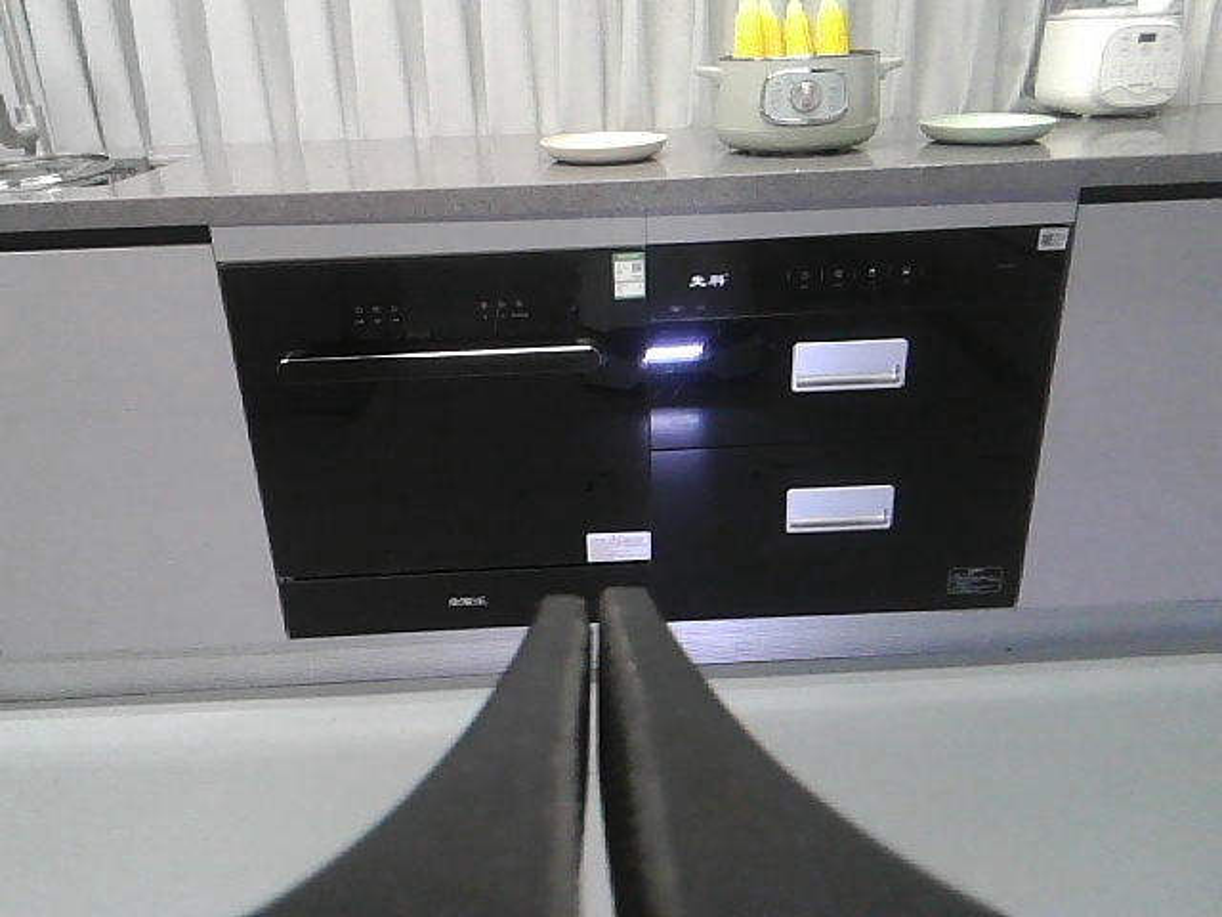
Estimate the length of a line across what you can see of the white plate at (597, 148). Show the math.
Actual size ≈ 17.3 cm
Opposite edges: (543, 148), (661, 148)
Size in the image = 661 - 543 = 118 px
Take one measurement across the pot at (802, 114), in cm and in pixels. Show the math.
Actual size ≈ 12.4 cm
Opposite edges: (799, 57), (804, 151)
Size in the image = √((804 - 799)² + (151 - 57)²) = 94 px
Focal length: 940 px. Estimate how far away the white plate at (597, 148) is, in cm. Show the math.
Distance = focal length × actual size / size in the image = 940 × 17.3 / 118 = 137.8 cm
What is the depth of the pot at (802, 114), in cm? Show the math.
Distance = focal length × actual size / size in the image = 940 × 12.4 / 94 = 124.0 cm
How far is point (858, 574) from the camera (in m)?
1.508
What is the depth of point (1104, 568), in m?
1.510
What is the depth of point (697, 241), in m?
1.284
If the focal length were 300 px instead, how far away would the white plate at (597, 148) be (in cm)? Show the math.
Distance = focal length × actual size / size in the image = 300 × 17.3 / 118 = 44.0 cm
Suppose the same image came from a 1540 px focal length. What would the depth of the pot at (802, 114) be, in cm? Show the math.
Distance = focal length × actual size / size in the image = 1540 × 12.4 / 94 = 203.1 cm
